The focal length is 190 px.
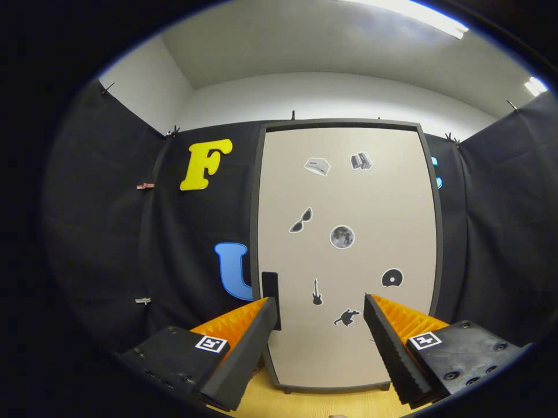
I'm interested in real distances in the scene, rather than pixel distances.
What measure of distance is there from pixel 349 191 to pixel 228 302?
2.629 ft

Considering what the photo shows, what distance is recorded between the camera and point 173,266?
87.4 centimetres

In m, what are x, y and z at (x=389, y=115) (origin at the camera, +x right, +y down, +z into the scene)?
(0.705, -0.757, 0.996)

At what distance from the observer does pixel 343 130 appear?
0.36 m

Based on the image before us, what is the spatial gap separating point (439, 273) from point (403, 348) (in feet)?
0.96

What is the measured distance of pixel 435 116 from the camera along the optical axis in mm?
934

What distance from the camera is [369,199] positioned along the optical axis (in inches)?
12.16

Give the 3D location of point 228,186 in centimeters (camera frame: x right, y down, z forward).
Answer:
(-24.6, -12.3, 89.6)

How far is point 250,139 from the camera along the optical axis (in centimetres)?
94.3

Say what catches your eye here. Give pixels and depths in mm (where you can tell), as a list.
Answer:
- small square black-and-white marker (211,343): 66 mm
- ceiling light (419,17)
- cabinet door (350,197): 320 mm

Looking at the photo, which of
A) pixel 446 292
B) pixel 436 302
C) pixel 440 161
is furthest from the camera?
pixel 440 161

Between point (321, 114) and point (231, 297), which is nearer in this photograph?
point (231, 297)

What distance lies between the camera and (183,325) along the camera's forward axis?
0.79 m

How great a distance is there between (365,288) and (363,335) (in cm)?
11.6

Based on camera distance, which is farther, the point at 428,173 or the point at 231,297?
the point at 231,297

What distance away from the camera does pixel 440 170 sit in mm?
817

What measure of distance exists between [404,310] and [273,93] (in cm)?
150.2

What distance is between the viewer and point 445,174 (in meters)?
0.80
